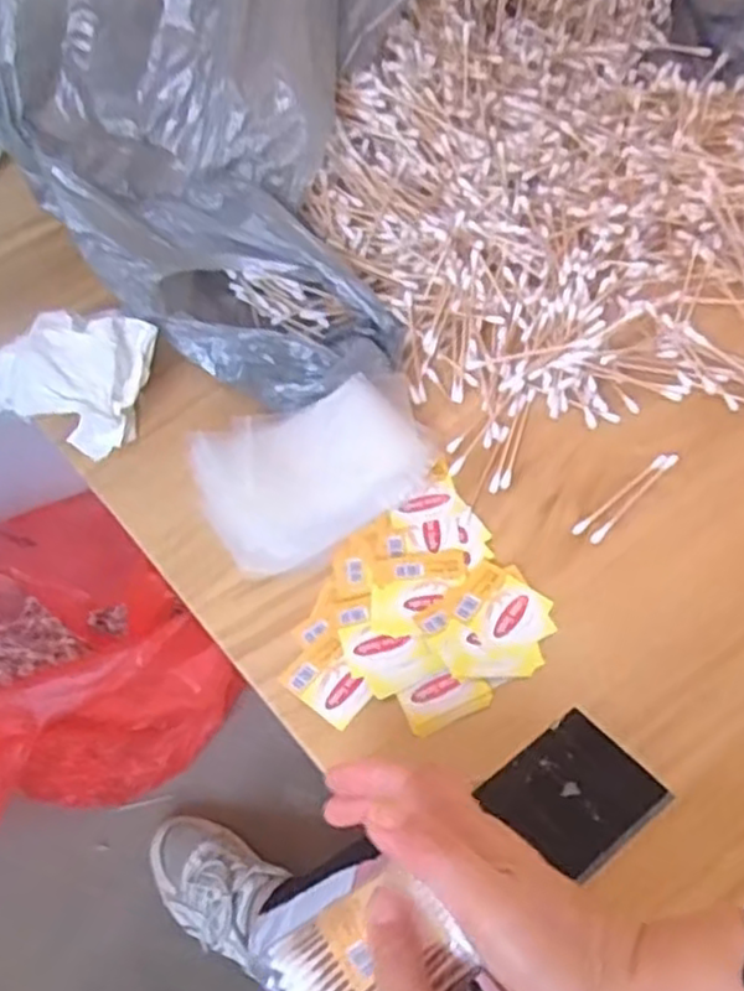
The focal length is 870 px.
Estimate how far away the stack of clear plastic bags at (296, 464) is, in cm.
47.2
